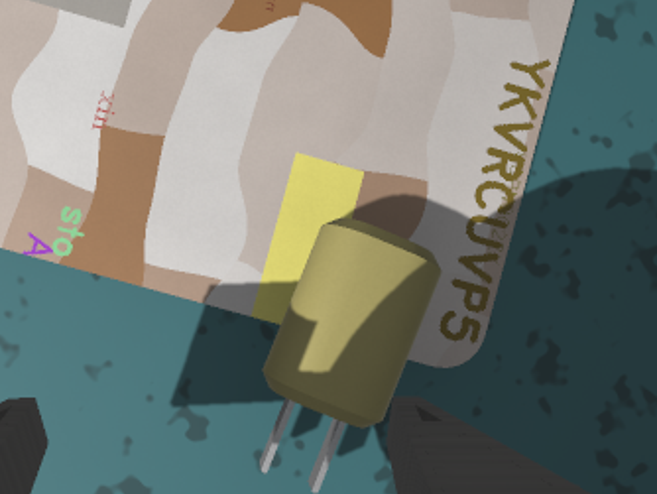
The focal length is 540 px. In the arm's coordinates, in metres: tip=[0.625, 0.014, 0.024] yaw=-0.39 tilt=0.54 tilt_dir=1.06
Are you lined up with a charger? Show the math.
Charger: pixel (349, 331)
Spot straight below the gripper: (218, 385)
Error right in the image ≈ 0.029 m
Error up in the image ≈ 0.015 m
Image right, in the arm's axes = (cos(yaw), sin(yaw)) = (cos(-0.39), sin(-0.39)) = (0.925, -0.380)
Image up, in the arm's axes = (-sin(yaw), cos(yaw)) = (0.380, 0.925)
Move = error right * image right + error up * image up = 0.029 * (0.925, -0.380) + 0.015 * (0.380, 0.925) = (0.033, 0.003) m
Target = tip + move = (0.625, 0.014) + (0.033, 0.003) = (0.658, 0.017) m
Length of the move = sqrt(0.033^2 + 0.003^2) = 0.033 m
Lined up (within 0.02 m)? 0.033 >= 0.02, so no
